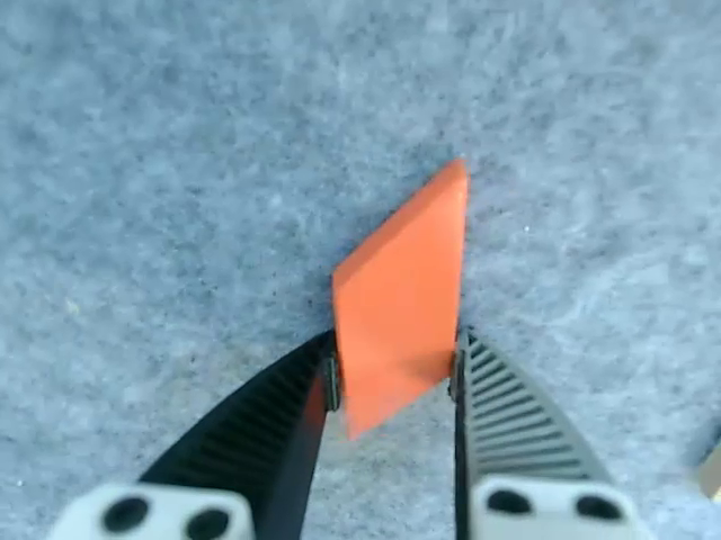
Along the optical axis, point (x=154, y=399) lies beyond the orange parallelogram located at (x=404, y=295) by 28 millimeters.
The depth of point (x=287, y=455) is 91 millimeters.
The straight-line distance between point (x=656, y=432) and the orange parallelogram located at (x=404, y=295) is 86 millimeters.
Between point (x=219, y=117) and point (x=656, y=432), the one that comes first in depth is point (x=219, y=117).
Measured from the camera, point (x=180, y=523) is 71 millimeters away.
